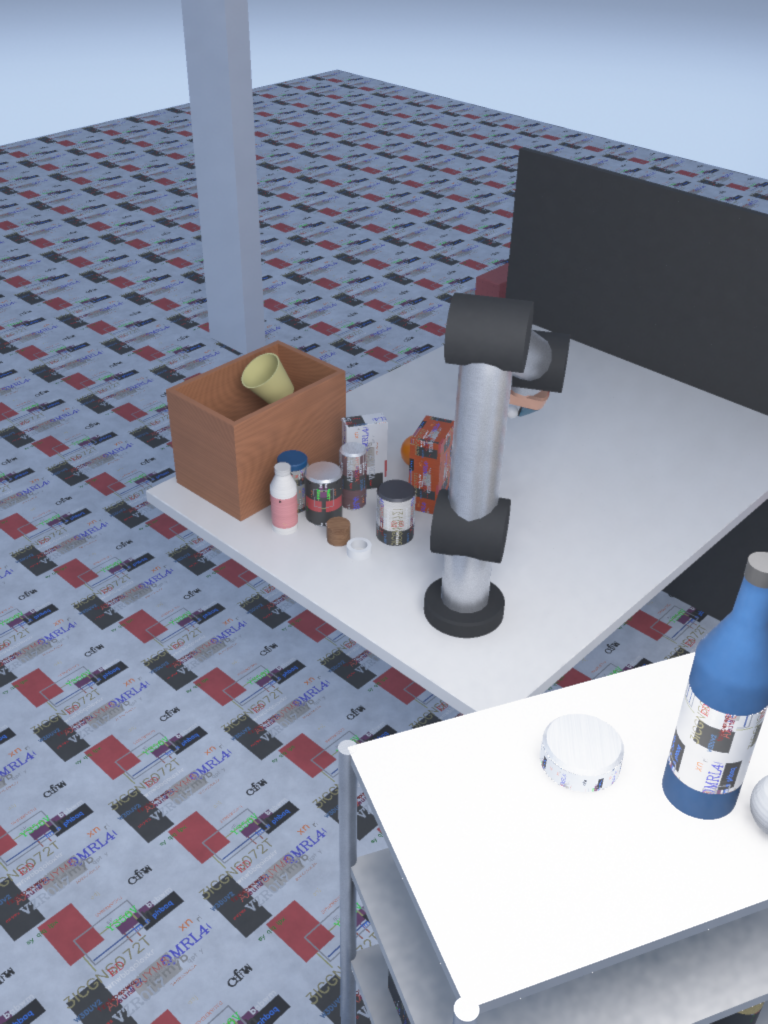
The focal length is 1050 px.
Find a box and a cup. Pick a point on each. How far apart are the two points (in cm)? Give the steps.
Box: at (430, 460), depth ≈ 203.4 cm
Cup: at (267, 378), depth ≈ 217.2 cm
Offset across the image ≈ 37.6 cm
Depth offset = 217.2 − 203.4 = 13.8 cm
Straight-line distance = √(offset across the image² + depth offset²) = √(37.6² + 13.8²) = 40.1 cm
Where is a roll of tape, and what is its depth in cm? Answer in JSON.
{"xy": [359, 544], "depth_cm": 200.8}
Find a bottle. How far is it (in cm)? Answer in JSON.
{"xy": [284, 500], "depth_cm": 199.4}
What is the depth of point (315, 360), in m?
2.163
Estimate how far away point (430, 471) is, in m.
2.048
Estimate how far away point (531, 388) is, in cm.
191.2
